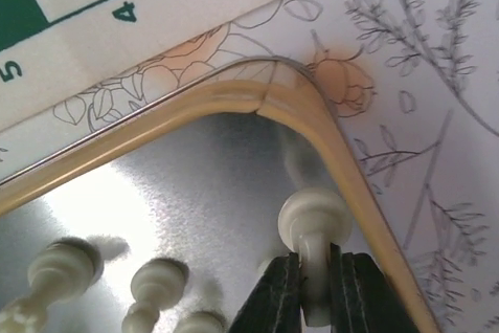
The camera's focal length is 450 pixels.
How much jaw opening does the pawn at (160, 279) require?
approximately 0.013 metres
